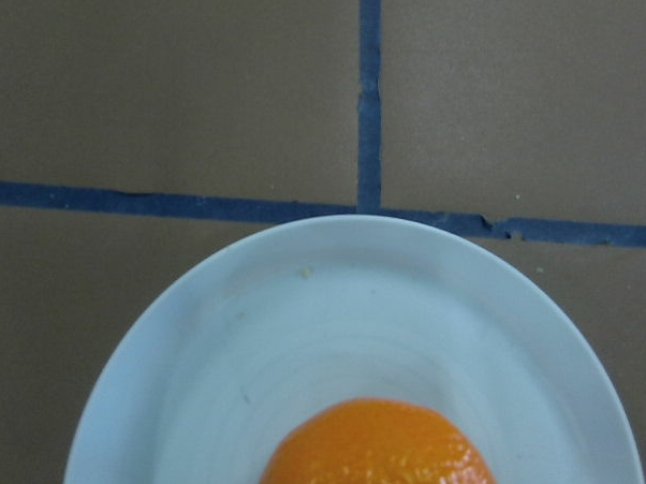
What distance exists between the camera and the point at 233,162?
0.677 ft

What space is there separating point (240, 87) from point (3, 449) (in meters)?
0.166

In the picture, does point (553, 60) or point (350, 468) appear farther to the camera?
point (553, 60)

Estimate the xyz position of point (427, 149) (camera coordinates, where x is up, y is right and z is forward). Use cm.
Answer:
(4.0, 4.5, 21.3)

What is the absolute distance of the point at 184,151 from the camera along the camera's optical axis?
0.675 feet

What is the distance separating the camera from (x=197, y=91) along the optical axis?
21.3cm

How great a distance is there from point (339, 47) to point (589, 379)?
168 mm

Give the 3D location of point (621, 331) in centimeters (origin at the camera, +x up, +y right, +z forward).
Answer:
(-3.5, 11.8, 19.8)

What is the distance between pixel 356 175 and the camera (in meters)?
0.208

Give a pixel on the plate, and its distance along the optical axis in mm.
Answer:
(188, 335), 180 mm

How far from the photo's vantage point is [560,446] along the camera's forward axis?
0.596ft

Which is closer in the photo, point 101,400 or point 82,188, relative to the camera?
point 101,400

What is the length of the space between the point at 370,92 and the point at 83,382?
165 mm

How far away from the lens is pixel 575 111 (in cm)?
22.1

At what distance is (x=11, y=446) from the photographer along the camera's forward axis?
0.579ft

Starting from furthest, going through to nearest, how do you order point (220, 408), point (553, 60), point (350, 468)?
point (553, 60) → point (220, 408) → point (350, 468)

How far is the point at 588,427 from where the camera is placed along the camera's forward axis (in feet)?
0.589

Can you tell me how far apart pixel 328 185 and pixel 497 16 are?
0.116 m
